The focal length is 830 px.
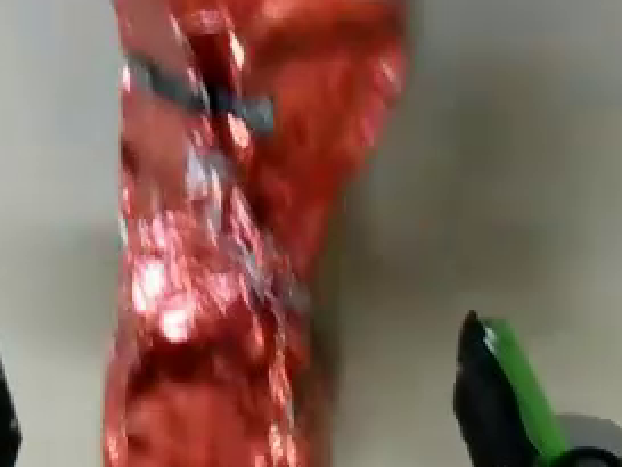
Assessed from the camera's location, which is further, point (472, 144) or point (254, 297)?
point (472, 144)

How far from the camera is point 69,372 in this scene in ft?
0.685

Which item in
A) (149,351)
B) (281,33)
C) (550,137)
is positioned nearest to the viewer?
(281,33)

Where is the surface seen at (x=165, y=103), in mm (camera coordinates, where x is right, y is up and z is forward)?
(-25, 22, 141)

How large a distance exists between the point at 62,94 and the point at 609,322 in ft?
0.456

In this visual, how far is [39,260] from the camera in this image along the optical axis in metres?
0.200

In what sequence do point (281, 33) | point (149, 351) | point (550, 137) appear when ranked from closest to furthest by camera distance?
point (281, 33) < point (149, 351) < point (550, 137)

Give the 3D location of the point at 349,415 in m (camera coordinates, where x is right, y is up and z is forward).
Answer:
(0.010, -0.045, 0.203)

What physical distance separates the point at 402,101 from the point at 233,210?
0.175 ft

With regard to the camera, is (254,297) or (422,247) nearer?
(254,297)

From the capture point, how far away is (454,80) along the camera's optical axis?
6.94 inches

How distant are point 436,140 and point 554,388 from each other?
0.222 feet

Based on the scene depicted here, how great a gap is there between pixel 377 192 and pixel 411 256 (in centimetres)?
1.7

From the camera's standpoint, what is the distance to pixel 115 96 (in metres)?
0.185

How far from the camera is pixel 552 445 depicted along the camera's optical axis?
12.3cm

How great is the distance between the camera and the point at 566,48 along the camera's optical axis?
171mm

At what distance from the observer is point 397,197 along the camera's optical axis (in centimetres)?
18.5

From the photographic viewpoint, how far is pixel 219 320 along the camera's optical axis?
5.94 inches

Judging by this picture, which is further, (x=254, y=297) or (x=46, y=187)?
(x=46, y=187)

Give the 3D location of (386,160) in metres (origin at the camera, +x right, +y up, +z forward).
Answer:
(0.017, 0.016, 0.183)

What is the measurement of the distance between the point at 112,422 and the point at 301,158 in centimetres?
6.7

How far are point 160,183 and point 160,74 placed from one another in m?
0.021

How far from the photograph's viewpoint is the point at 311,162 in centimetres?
14.9
